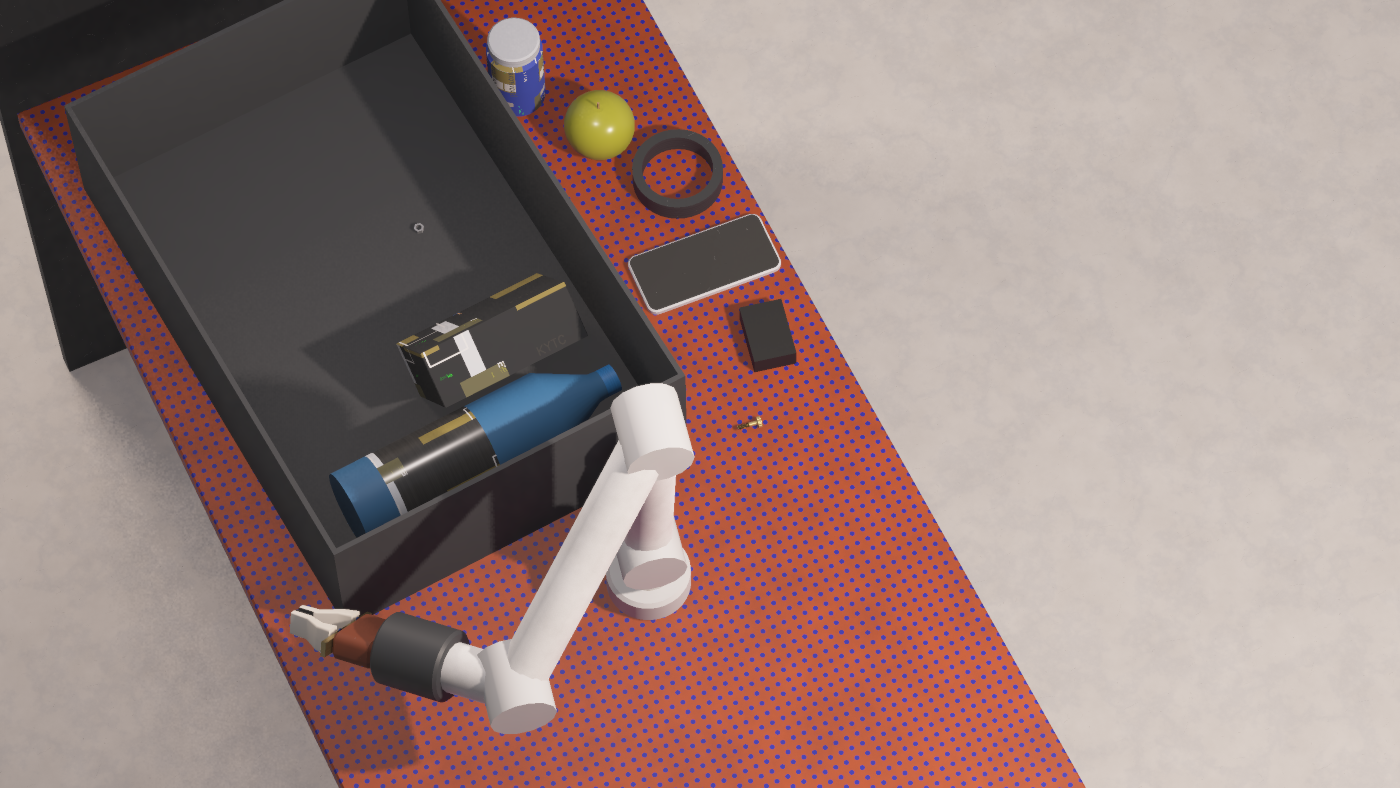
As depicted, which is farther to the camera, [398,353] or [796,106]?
[796,106]

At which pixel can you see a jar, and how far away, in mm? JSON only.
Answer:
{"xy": [517, 64], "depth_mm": 5031}

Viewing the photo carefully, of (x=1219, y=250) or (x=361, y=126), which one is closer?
(x=361, y=126)

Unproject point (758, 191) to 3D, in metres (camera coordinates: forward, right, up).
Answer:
(5.834, 0.072, 0.248)

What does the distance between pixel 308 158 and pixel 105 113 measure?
23.9 centimetres

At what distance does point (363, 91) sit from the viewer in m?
5.140

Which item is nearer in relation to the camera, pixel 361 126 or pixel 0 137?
pixel 361 126

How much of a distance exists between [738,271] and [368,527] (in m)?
0.505

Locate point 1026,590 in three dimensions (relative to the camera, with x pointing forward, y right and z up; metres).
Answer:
(5.578, 0.383, -0.230)

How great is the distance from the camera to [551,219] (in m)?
4.976

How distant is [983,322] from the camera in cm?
574.6

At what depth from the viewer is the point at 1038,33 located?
5938 mm

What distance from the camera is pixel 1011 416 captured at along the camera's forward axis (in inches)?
223.85

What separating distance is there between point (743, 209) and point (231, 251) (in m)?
0.546

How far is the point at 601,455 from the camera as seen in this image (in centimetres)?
483.1

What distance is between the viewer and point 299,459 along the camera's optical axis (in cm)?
493.1

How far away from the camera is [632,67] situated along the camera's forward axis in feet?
16.912

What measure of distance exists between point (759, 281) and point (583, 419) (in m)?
0.271
